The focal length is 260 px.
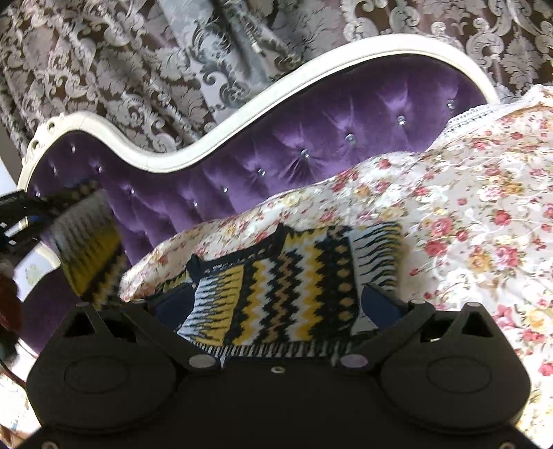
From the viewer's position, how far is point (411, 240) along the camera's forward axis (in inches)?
9.38

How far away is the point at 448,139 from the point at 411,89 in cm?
9.9

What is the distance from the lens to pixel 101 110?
52.2cm

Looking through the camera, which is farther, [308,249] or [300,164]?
[300,164]

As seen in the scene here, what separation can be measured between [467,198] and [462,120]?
18.1 cm

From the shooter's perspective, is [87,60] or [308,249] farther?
[87,60]

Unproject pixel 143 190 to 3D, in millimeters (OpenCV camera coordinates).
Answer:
(-335, -88, 568)

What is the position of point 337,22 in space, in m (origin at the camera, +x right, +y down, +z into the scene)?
(0.095, -0.338, 0.321)

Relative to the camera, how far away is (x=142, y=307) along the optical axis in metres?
0.082

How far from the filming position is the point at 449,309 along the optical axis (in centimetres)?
16.3

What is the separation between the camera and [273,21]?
1.169 ft

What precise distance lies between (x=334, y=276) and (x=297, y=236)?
0.098 meters

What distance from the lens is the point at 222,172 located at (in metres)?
0.500

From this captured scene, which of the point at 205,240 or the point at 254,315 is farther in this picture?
the point at 205,240

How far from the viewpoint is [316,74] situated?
14.67 inches

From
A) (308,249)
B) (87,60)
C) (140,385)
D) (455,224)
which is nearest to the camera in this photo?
(140,385)

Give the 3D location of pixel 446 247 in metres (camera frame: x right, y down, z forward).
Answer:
(0.157, 0.019, 0.207)

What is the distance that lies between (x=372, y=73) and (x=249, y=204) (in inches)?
13.30

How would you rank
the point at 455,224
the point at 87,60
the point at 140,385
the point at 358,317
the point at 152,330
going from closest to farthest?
the point at 140,385
the point at 152,330
the point at 358,317
the point at 455,224
the point at 87,60

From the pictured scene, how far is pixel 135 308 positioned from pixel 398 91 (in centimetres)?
42.2

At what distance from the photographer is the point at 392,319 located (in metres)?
0.092

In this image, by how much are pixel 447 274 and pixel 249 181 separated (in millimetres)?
385

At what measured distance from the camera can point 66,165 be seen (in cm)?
51.6
